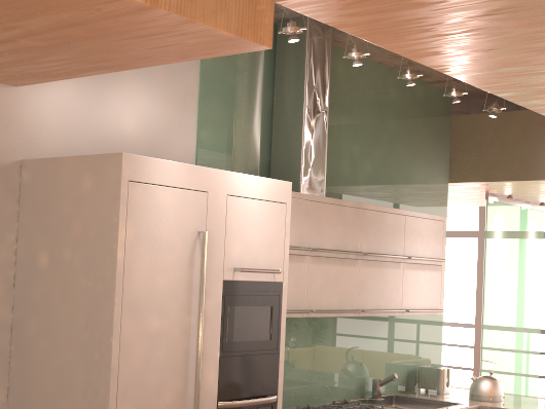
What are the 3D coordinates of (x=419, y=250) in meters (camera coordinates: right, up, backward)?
(1.06, -0.33, -6.52)

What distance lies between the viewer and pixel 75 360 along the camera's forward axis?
403 centimetres

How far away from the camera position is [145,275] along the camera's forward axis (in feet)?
13.2

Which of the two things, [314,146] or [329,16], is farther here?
[314,146]

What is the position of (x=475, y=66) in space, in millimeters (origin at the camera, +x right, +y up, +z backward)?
(947, 643, -4227)

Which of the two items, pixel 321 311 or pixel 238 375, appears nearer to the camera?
pixel 238 375

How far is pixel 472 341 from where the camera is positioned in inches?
479

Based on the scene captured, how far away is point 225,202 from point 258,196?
0.25 metres

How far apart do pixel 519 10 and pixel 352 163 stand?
3249 millimetres

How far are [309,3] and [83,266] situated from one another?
5.10 ft

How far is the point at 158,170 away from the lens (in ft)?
13.5

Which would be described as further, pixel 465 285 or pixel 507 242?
pixel 465 285

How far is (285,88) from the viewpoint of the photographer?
5.75 meters

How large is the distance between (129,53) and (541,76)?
2.01 m

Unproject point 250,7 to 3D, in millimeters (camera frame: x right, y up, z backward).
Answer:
(-78, 708, -3301)

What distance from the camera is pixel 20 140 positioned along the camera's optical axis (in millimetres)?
4401

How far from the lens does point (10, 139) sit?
172 inches

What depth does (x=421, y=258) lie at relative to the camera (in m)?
6.44

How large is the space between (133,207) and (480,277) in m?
8.92

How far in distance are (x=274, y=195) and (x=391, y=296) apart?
1.82 metres

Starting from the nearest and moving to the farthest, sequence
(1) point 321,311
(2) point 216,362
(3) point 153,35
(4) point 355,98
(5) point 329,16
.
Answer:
(3) point 153,35, (5) point 329,16, (2) point 216,362, (1) point 321,311, (4) point 355,98

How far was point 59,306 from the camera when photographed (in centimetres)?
414

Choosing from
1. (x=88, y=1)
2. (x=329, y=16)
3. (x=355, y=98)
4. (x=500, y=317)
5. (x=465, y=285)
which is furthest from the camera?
(x=465, y=285)
